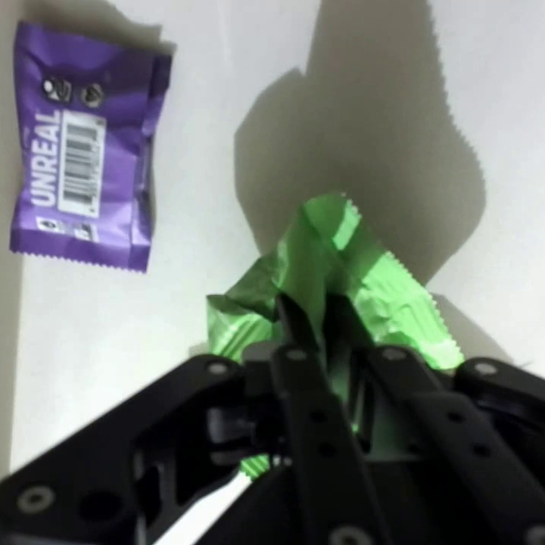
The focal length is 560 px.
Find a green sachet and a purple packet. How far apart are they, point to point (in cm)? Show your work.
Green sachet: at (329, 258), depth ≈ 16.2 cm
Purple packet: at (90, 84), depth ≈ 16.8 cm
Difference across the image ≈ 8.8 cm
Depth difference = 16.8 - 16.2 = 0.6 cm
Straight-line distance = √(difference across the image² + depth difference²) = √(8.8² + 0.6²) = 8.8 cm
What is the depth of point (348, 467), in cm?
8.4
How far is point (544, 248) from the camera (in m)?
0.20
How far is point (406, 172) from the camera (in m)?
0.19
